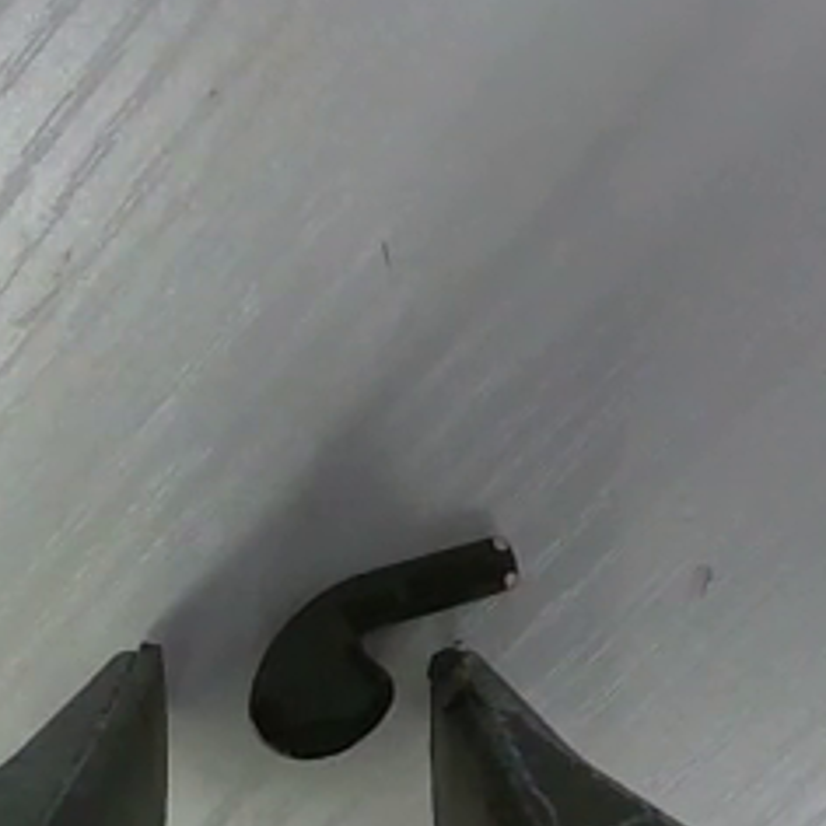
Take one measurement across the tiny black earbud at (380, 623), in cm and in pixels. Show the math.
True span: about 2.8 cm
Edge pixels: (268, 739), (456, 546)
Apparent span = sqrt((456 - 268)^2 + (739 - 546)^2) = 269 px
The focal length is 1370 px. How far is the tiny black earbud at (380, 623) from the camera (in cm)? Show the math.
Distance = focal length * true span / apparent span = 1370 * 2.8 / 269 = 14.3 cm
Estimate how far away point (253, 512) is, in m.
0.147
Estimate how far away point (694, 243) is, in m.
0.137
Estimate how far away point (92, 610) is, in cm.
15.0
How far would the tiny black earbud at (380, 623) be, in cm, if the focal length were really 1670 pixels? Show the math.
Distance = focal length * true span / apparent span = 1670 * 2.8 / 269 = 17.4 cm
